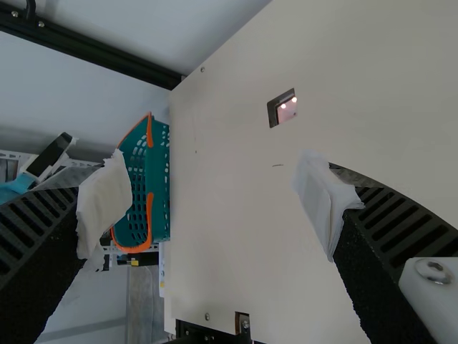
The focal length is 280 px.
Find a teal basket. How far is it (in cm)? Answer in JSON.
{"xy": [139, 154], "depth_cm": 98.5}
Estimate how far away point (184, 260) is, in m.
0.66
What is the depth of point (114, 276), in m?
2.62
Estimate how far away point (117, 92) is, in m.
0.89
